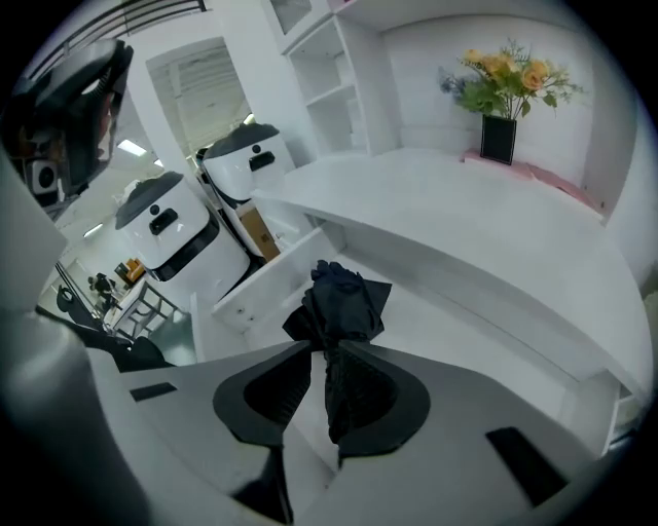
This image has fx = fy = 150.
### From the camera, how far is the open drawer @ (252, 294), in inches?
approx. 9.5 in

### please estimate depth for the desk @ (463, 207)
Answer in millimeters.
approx. 155 mm

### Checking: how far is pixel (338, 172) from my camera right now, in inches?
approx. 15.1 in

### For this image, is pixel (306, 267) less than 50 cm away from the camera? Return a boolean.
true

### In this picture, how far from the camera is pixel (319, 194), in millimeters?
approx. 290 mm

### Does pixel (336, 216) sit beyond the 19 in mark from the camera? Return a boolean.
false

